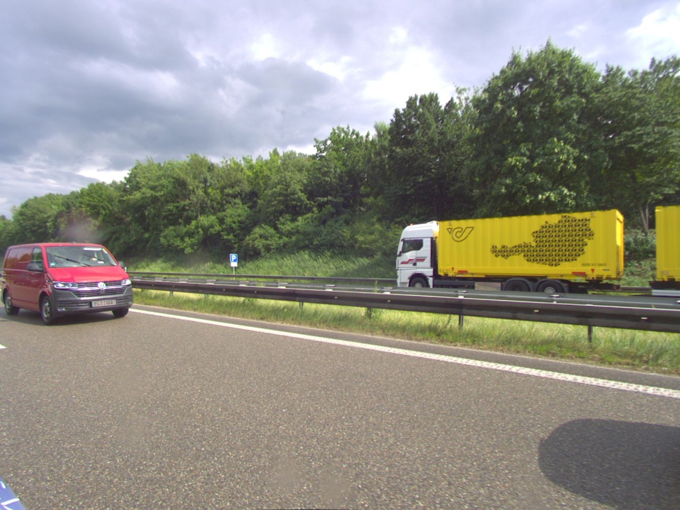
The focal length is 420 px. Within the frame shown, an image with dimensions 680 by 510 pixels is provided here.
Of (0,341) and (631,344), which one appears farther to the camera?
(0,341)

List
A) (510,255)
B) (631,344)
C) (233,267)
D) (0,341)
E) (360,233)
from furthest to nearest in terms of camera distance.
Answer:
1. (233,267)
2. (360,233)
3. (510,255)
4. (0,341)
5. (631,344)

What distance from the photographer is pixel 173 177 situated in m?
65.6

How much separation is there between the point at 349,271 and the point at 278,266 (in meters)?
10.0

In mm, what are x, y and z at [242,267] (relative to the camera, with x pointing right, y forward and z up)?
(-11511, 49545, -1367)

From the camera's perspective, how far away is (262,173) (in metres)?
58.6

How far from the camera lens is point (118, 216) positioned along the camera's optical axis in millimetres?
75571

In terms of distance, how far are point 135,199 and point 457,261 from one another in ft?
183

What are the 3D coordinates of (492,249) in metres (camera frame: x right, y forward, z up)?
(7.08, 20.34, 0.25)

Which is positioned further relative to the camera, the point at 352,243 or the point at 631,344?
the point at 352,243

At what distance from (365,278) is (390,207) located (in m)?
10.0

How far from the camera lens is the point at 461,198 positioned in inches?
1611

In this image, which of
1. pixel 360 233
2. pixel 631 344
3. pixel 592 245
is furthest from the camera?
pixel 360 233

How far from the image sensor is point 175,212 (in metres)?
65.4

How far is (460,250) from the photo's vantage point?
2129 cm

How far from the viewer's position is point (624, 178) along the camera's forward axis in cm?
3195

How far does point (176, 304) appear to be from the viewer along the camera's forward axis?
12540 millimetres

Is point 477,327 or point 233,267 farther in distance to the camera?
point 233,267

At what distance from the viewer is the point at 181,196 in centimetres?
6694

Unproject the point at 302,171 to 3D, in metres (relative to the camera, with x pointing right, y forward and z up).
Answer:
(-4.81, 53.14, 10.17)

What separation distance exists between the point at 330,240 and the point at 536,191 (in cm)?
2115

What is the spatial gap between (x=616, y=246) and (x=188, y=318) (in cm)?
1643

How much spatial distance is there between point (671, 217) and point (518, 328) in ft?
41.3
